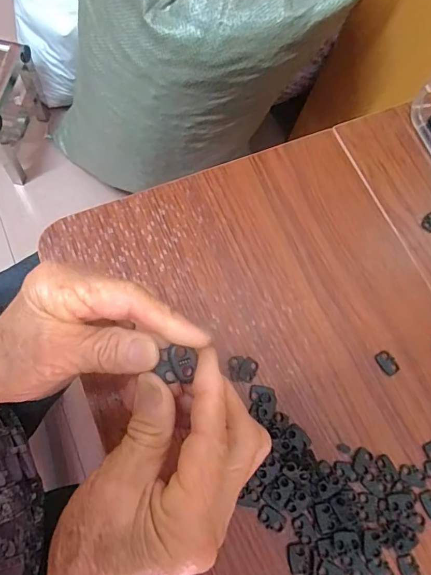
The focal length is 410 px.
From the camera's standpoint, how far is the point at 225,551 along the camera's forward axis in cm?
28.0

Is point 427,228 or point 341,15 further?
point 341,15

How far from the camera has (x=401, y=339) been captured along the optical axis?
34.8cm

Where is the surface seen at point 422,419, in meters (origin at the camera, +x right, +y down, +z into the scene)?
(0.149, 0.097, 0.332)

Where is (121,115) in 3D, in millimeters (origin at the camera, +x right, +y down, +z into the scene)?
(-152, -270, 620)

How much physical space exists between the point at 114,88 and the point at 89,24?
0.293 ft

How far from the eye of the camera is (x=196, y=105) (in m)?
0.56

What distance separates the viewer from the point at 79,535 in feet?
0.59

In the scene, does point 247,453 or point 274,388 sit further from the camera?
point 274,388

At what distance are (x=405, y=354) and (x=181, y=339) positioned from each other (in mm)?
215

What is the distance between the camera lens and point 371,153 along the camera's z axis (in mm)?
400

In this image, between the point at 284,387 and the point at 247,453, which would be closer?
the point at 247,453

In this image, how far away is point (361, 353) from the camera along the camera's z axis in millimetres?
341

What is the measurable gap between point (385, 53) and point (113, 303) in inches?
27.24

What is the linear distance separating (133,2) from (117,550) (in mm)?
551

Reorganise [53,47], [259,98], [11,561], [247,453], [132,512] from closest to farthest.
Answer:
[132,512], [247,453], [11,561], [259,98], [53,47]

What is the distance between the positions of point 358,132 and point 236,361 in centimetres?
24.9

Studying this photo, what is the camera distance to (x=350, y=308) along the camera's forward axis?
13.96 inches

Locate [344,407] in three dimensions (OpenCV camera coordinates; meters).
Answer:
(0.092, 0.089, 0.326)

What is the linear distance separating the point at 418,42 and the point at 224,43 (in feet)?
1.10

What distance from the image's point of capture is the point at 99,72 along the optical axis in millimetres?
581

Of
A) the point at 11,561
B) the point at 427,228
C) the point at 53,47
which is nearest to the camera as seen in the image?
the point at 11,561

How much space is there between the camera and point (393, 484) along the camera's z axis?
0.31m
